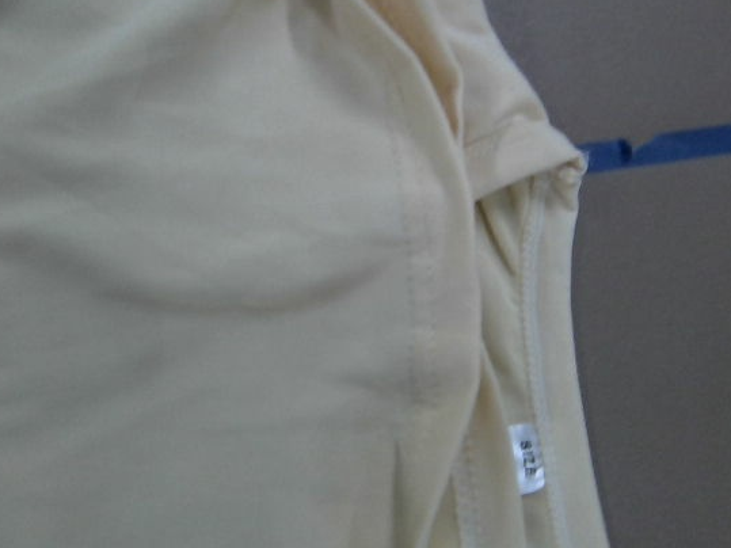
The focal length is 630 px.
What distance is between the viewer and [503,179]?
0.18 meters

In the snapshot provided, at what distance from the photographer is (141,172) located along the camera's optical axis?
0.584 feet

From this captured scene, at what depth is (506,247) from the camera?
19.4 centimetres

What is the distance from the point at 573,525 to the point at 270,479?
91 mm

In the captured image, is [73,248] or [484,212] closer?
[73,248]

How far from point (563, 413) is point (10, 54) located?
0.648ft

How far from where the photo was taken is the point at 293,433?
18.0cm

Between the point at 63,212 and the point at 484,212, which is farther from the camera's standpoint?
the point at 484,212

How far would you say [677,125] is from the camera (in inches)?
8.01

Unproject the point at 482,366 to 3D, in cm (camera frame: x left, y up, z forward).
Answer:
(-3.3, -2.6, 17.9)

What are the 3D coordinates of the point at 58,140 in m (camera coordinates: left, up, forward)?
(0.086, 0.038, 0.177)

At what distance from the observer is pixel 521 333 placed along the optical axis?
0.19 metres

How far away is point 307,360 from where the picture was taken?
181 mm

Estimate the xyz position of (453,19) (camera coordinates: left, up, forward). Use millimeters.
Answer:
(-27, 79, 193)

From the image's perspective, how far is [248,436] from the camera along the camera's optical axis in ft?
0.59

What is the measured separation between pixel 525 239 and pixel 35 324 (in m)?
0.14

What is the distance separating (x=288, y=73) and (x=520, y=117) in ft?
0.24

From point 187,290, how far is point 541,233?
0.354 ft

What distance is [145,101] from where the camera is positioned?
7.13 inches
